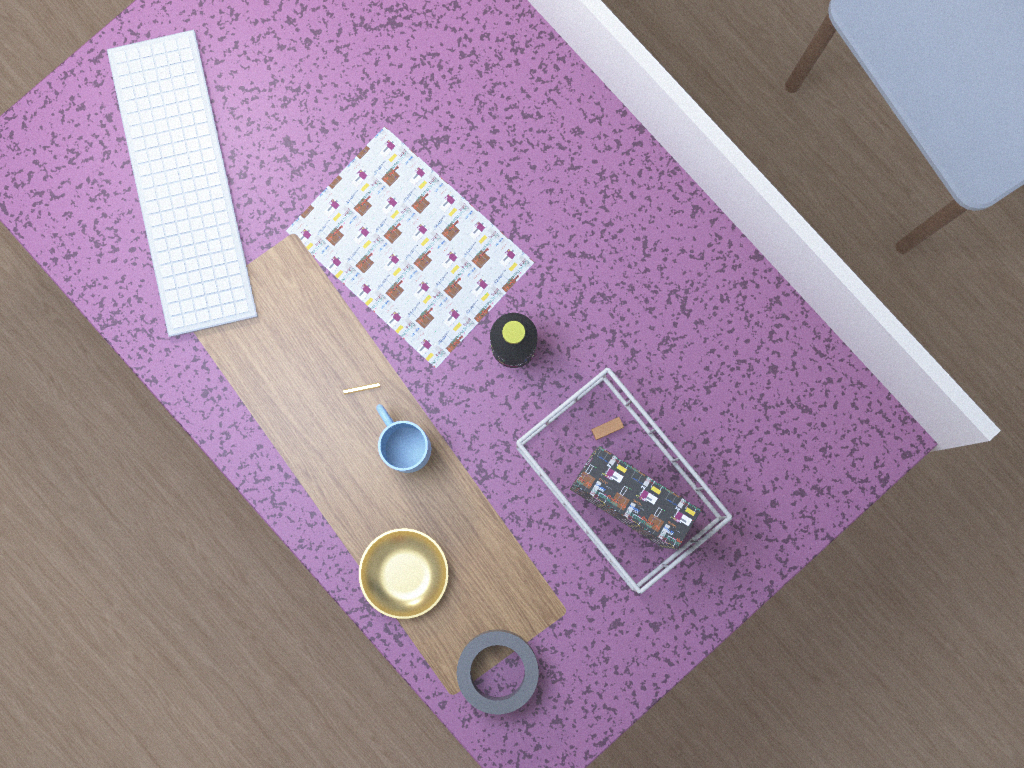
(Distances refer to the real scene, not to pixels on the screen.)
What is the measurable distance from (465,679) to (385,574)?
18.9 cm

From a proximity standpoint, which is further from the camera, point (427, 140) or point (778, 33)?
point (778, 33)

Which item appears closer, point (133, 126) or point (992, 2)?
point (133, 126)

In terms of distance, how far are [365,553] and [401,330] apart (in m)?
0.324

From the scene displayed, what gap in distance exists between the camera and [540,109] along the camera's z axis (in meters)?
2.272

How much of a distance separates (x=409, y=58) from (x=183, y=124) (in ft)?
1.123

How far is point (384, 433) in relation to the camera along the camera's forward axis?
214.0cm

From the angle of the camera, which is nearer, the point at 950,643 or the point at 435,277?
the point at 435,277

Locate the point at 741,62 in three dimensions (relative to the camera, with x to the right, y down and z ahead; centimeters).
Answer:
(44.9, -62.8, 303.7)

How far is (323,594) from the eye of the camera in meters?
2.943

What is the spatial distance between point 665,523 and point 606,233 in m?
0.472

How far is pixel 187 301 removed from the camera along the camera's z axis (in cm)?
222.8

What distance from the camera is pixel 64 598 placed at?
2943mm

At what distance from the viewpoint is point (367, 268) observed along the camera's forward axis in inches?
88.60

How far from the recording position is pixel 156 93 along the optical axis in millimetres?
2257

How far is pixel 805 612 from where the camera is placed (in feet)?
9.640

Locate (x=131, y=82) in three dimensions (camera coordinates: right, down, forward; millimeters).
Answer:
(-553, -438, 2260)
